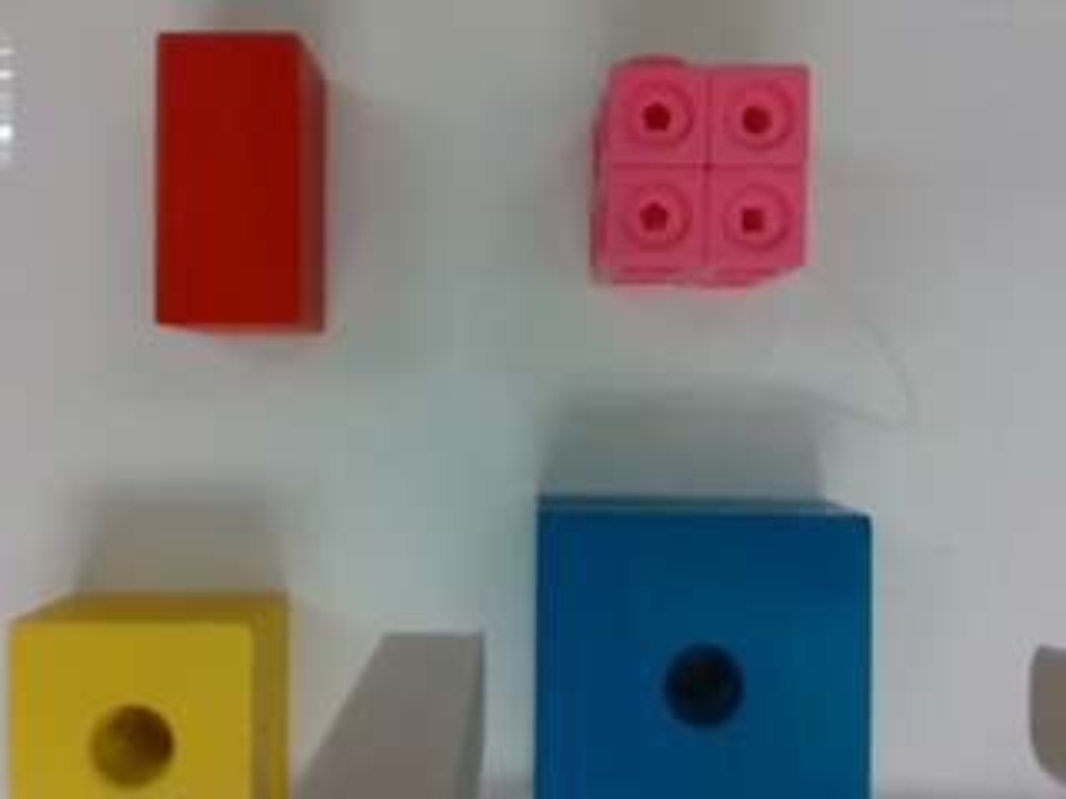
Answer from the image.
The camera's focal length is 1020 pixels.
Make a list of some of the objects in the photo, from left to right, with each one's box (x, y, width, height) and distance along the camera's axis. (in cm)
yellow block: [10, 596, 280, 203], 20.8 cm
red block: [157, 33, 169, 300], 20.9 cm
blue block: [536, 499, 337, 300], 23.2 cm
red block: [590, 57, 219, 229], 20.0 cm
pink cube block: [593, 166, 113, 117], 20.7 cm
pink cube block: [596, 57, 114, 109], 20.5 cm
pink cube block: [706, 170, 100, 106], 20.6 cm
pink cube block: [710, 67, 99, 99], 20.5 cm

